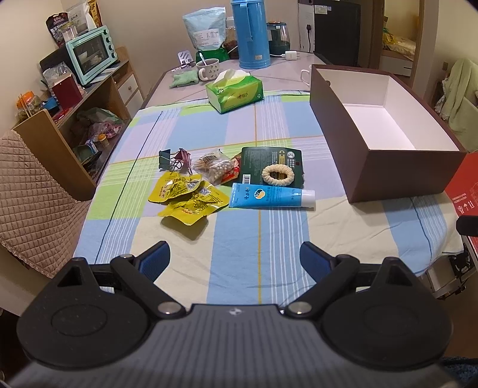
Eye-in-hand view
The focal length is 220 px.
Input: Supposing the image were spun a quarter turn four times, would the yellow packets near x=192, y=200 lie to the right or left of the blue tube?
(1) left
(2) right
Output: (1)
Input: If the yellow packets near x=192, y=200 and the blue tube exchange spots in this image, where does the blue tube sit relative to the yellow packets near x=192, y=200, right or left?
(1) right
(2) left
Output: (2)
